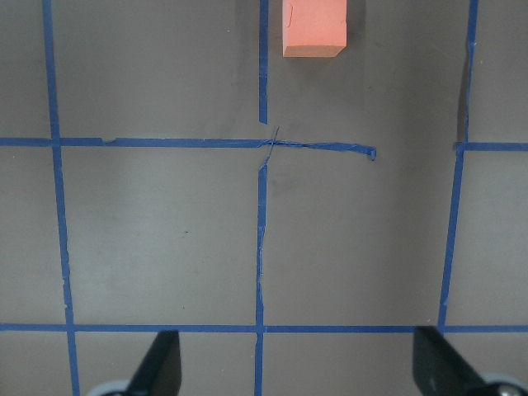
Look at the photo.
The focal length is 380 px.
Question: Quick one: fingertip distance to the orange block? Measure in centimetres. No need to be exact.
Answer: 32 cm

